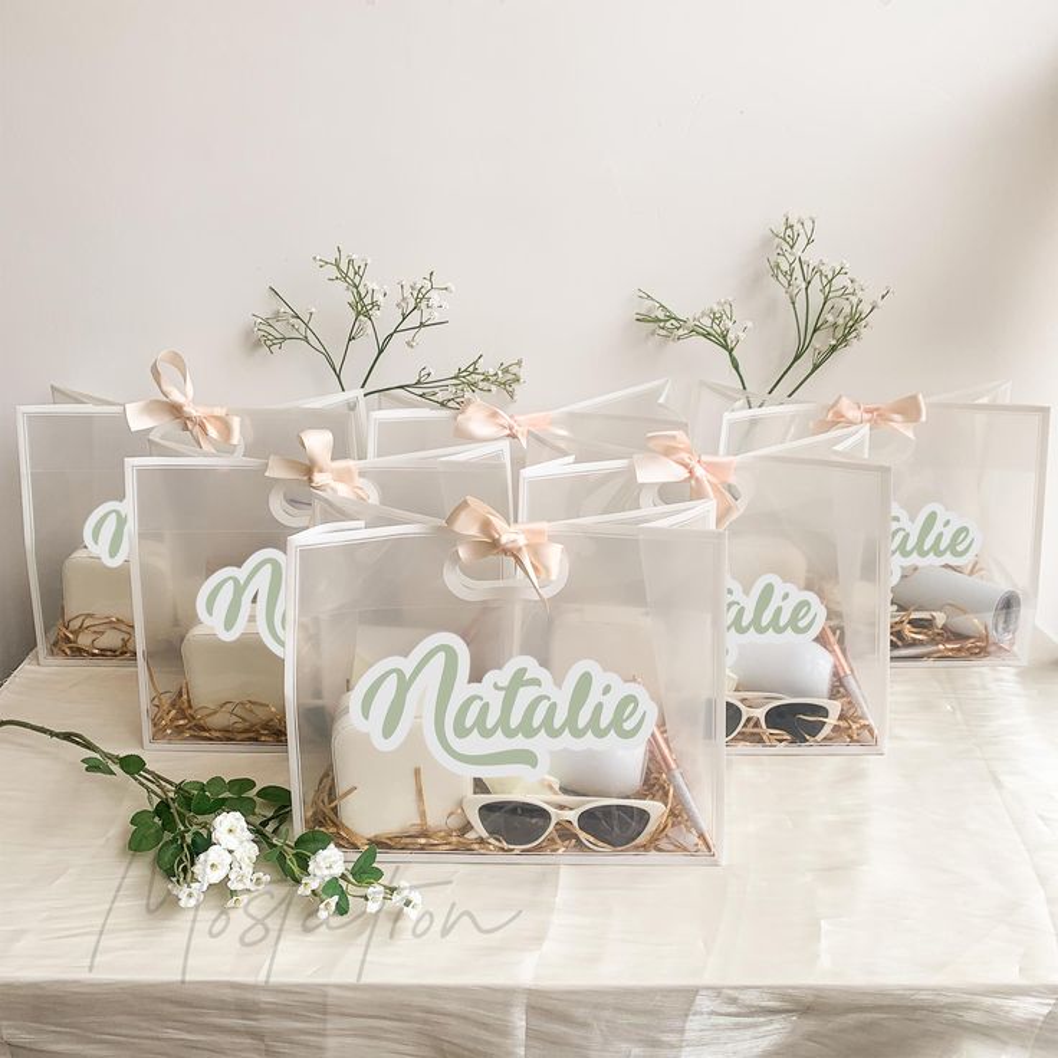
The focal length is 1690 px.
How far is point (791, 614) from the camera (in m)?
1.432
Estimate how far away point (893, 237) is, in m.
1.684
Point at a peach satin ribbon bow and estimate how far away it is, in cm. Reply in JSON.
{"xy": [505, 541], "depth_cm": 122.6}
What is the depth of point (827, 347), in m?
1.720
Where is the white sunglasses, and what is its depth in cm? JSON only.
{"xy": [567, 811], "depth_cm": 127.0}
